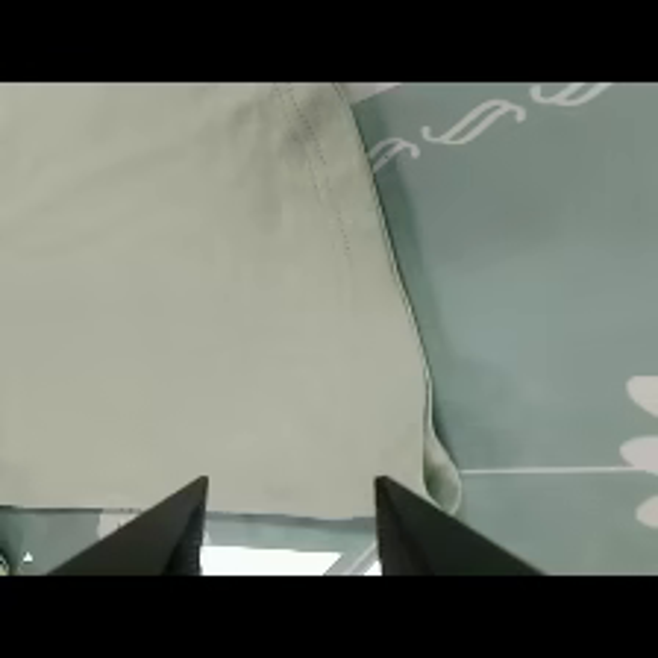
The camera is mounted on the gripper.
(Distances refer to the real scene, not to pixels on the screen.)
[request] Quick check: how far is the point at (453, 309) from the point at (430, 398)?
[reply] ~3.7 centimetres
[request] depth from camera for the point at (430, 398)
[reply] 25.7 centimetres, roughly.
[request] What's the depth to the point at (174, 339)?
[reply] Roughly 32.0 centimetres.
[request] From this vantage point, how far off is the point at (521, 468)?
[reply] The camera is 24.6 centimetres from the point at (521, 468).
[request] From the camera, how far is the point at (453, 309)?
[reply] Somewhere near 24.0 centimetres.
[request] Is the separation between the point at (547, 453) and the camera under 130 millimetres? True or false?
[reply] False
